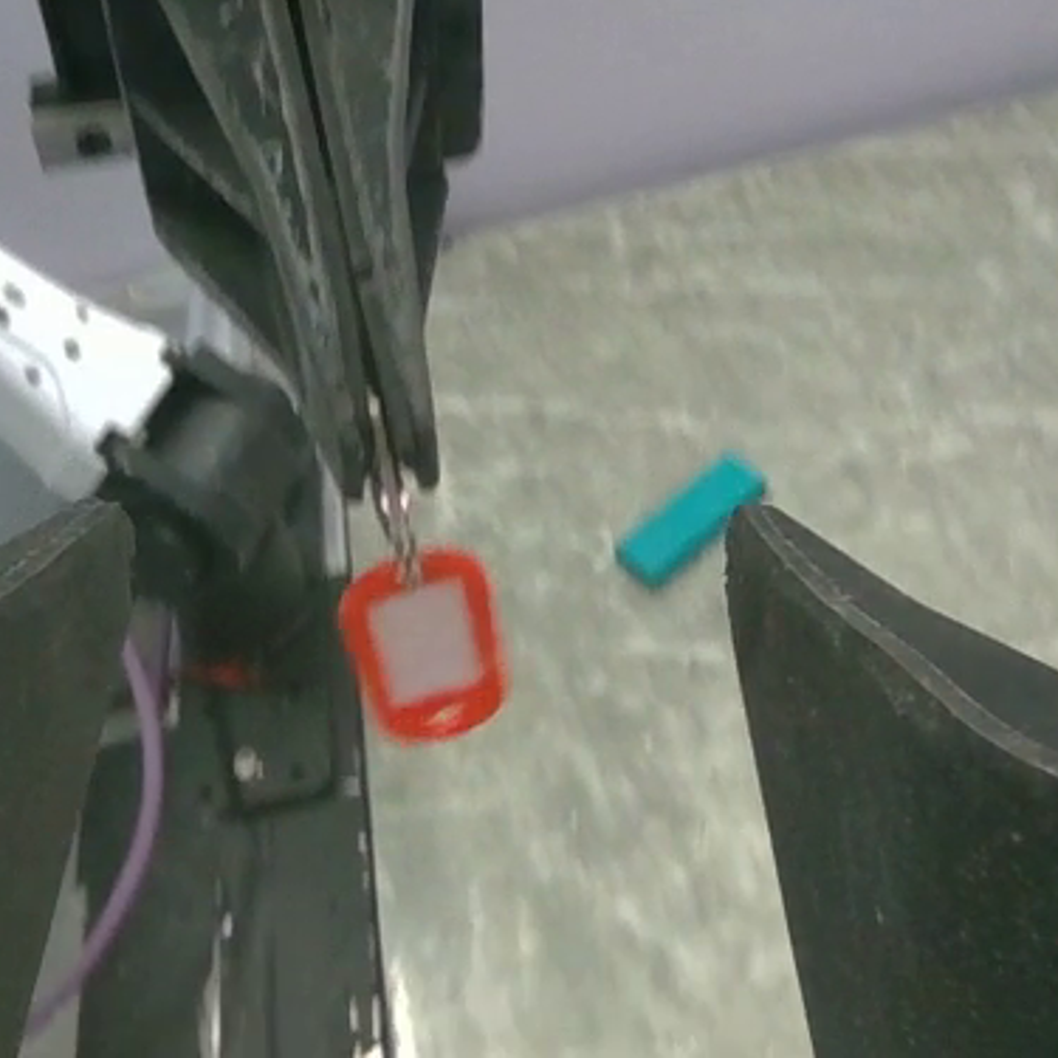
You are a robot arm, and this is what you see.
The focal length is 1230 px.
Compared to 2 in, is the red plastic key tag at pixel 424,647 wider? No
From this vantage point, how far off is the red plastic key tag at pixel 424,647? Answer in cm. Maybe 17.0 cm.
